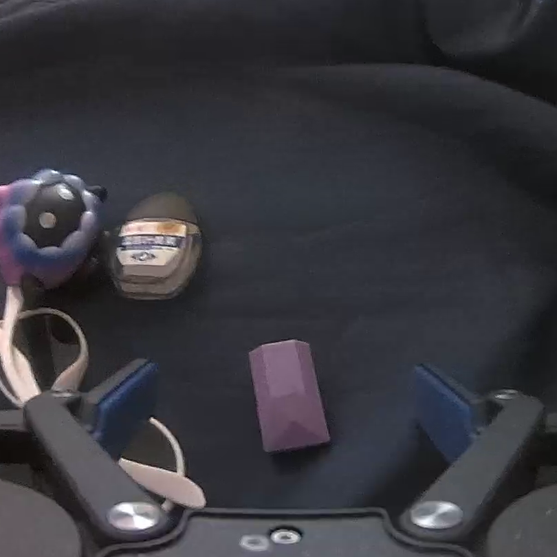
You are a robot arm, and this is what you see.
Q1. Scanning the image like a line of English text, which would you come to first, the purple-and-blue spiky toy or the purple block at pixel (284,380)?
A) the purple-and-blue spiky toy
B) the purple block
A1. A

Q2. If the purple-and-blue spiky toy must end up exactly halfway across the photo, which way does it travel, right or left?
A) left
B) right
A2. B

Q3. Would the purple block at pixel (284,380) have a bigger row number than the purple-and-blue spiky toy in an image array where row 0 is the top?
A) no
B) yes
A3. B

